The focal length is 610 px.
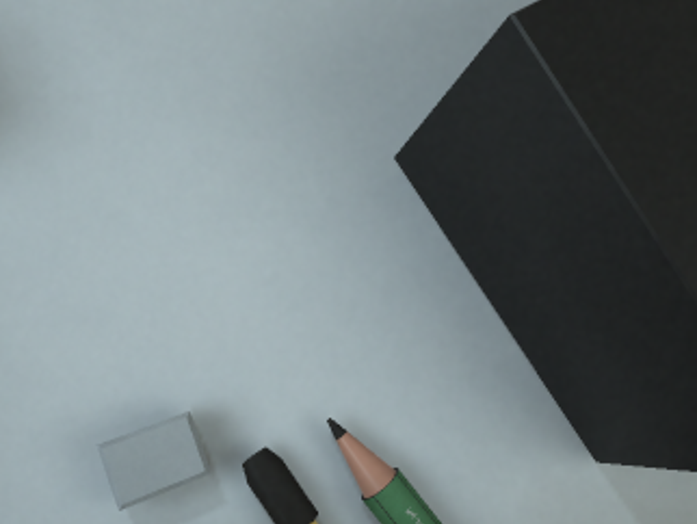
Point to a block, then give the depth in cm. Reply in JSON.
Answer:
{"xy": [154, 460], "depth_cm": 17.4}

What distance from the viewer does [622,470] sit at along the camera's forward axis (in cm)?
22.9

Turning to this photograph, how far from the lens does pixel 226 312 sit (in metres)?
0.21

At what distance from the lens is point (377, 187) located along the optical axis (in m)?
0.23

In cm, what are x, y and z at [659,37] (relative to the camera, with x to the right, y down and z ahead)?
(8.4, -6.0, 16.5)

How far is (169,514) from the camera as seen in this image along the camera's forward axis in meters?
0.19

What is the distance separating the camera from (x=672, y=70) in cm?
16.4

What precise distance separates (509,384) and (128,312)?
13.7 cm

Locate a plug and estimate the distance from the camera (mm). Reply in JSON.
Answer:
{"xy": [286, 503], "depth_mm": 186}

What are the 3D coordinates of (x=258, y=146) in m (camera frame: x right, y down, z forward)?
(-0.031, -0.040, 0.224)

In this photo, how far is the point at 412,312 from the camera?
223 mm

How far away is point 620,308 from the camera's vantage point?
17.3 centimetres

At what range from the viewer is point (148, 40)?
0.732ft
